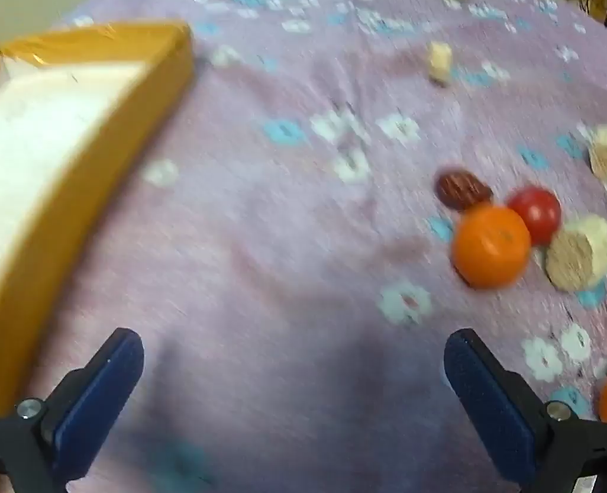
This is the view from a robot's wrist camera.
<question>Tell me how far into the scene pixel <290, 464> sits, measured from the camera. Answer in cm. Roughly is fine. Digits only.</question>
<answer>11</answer>
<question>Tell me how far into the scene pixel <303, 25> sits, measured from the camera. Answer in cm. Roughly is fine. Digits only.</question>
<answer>29</answer>
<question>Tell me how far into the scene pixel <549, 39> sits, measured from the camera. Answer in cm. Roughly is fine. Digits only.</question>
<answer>32</answer>
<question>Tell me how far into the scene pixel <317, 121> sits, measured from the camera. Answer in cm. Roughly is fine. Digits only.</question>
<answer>20</answer>
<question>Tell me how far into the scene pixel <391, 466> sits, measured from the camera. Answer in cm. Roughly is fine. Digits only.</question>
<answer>11</answer>
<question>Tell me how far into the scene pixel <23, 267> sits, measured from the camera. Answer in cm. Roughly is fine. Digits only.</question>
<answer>11</answer>
